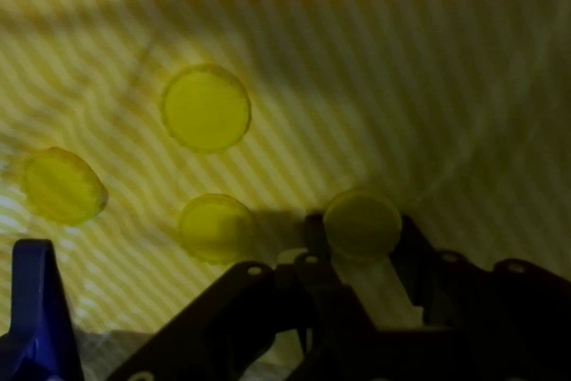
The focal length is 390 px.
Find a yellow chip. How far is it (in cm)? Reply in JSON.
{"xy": [362, 221], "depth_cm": 15.6}
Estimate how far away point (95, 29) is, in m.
0.128
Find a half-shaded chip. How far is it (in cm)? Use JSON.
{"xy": [216, 228], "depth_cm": 16.5}
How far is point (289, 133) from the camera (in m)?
0.145
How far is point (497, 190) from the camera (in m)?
0.147
